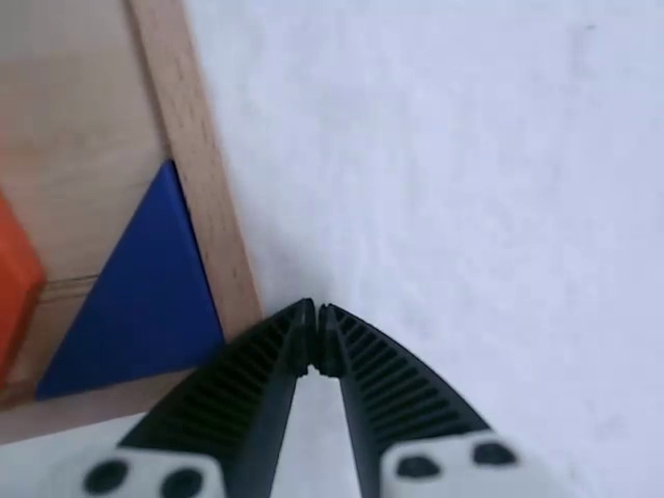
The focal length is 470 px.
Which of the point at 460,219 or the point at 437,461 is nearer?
the point at 437,461

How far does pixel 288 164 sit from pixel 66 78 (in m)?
0.051

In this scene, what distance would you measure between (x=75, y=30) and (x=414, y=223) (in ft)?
0.286

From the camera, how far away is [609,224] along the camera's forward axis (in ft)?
0.407

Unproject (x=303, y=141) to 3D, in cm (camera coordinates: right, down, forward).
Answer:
(-1.0, -2.6, 11.1)

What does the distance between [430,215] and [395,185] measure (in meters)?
0.012

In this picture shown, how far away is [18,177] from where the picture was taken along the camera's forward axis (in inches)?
4.15

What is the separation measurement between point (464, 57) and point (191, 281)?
0.269ft

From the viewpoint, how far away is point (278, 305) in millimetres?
121

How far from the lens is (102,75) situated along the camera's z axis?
0.102 meters

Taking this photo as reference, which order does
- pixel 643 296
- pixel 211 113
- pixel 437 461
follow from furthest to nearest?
pixel 643 296 → pixel 211 113 → pixel 437 461

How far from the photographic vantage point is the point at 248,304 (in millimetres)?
111

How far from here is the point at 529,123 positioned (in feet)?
0.378

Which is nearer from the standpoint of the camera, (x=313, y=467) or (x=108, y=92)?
(x=108, y=92)

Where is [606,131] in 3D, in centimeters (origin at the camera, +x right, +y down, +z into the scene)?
(6.5, -3.0, 11.8)

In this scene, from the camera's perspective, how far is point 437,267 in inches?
4.81

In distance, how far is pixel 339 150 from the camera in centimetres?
11.2

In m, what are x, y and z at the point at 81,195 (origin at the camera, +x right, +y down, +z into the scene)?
(-0.061, -0.012, 0.108)

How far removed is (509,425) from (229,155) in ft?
0.356

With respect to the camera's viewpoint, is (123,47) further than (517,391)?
No

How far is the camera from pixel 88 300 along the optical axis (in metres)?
0.108

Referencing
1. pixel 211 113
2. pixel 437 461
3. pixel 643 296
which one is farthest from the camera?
pixel 643 296
